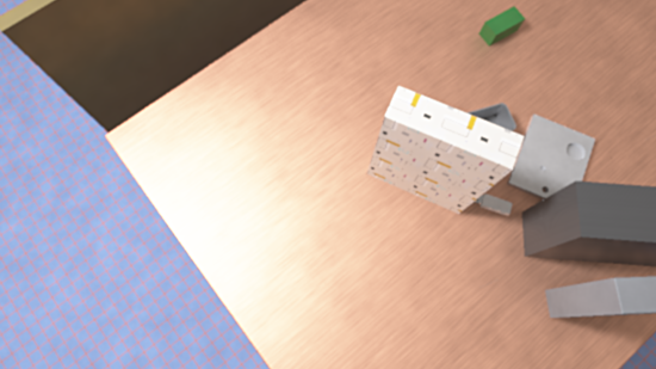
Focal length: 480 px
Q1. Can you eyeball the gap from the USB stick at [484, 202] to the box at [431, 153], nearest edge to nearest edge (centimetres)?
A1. 0.9cm

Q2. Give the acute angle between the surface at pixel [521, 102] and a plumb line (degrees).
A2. 90°

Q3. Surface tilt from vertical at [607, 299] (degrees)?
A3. 0°

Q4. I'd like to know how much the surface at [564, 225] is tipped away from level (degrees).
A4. 90°

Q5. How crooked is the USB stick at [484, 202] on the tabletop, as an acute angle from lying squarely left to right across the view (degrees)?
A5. 20°

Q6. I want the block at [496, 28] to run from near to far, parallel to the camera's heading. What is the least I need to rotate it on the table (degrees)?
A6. 55°

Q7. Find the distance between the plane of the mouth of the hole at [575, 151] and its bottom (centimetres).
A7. 0.8cm

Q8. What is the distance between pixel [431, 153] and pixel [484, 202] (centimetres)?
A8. 16.9cm

